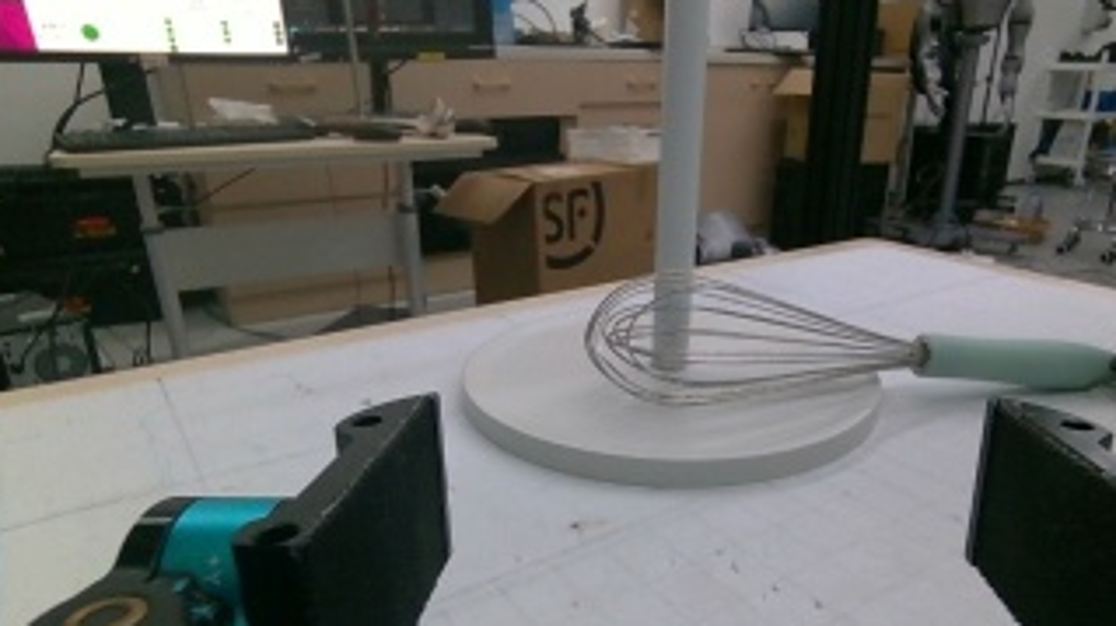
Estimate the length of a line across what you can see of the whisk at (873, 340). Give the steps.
True size ≈ 24.7 cm
Edge pixels: (585, 340), (1054, 340)
Size in the image = 1054 - 585 = 469 px
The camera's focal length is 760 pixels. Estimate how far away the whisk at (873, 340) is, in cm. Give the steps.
Depth = focal length · true size / size in the image = 760 · 24.7 / 469 = 40.0 cm
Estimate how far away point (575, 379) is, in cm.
37.5
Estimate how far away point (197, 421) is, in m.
0.349
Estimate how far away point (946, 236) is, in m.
3.413
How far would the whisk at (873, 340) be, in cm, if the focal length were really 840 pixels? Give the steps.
Depth = focal length · true size / size in the image = 840 · 24.7 / 469 = 44.2 cm
